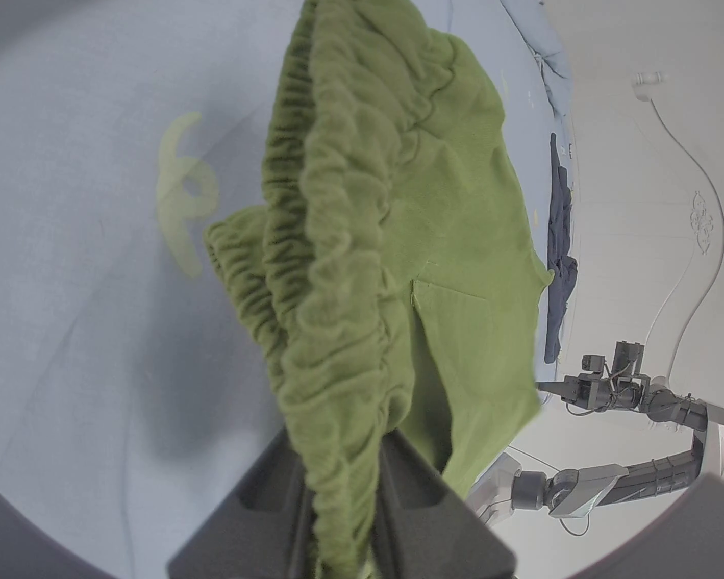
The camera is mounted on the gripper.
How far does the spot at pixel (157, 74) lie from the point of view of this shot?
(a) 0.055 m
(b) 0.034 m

(a) 0.055 m

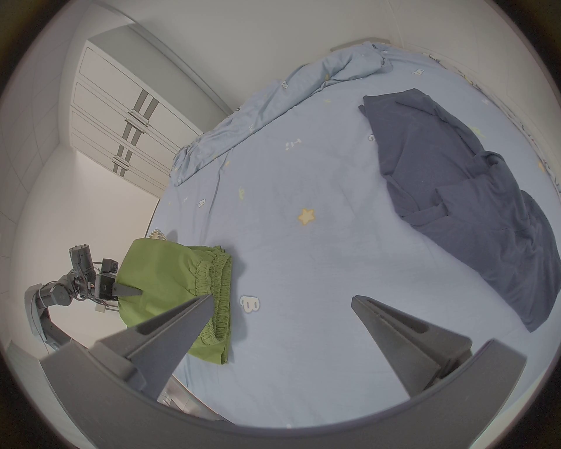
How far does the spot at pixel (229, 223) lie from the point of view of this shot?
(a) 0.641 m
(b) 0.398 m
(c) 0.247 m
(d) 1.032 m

(b) 0.398 m

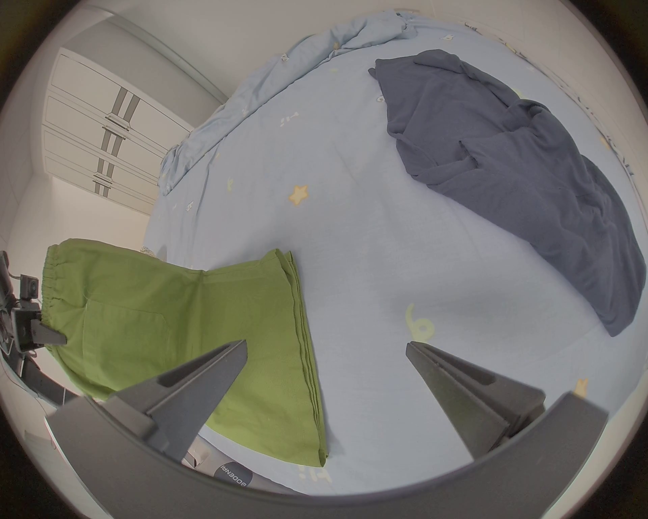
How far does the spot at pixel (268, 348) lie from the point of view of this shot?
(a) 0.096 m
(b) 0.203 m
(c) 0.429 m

(b) 0.203 m

